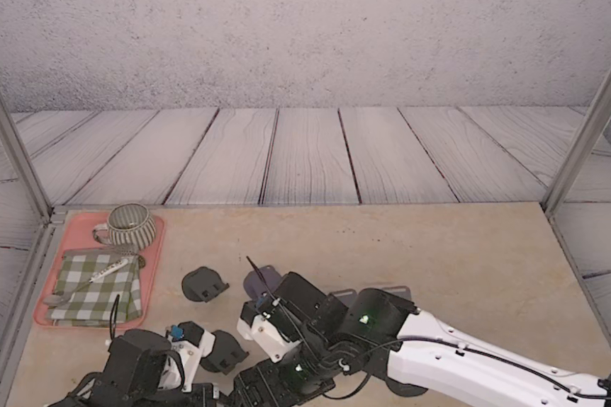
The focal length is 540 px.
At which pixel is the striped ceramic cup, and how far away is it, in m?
(134, 226), 1.103 m
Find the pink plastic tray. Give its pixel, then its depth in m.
(77, 233), 1.204 m
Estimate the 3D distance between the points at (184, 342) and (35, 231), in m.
0.740
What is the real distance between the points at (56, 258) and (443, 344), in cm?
88.4
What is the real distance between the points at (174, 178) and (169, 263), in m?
0.206
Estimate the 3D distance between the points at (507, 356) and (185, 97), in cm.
80.0
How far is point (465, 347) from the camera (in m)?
0.495
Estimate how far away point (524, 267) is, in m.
1.121
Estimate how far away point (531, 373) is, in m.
0.472
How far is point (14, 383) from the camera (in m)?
0.951
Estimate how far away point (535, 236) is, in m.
1.195
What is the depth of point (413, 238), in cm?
118.2
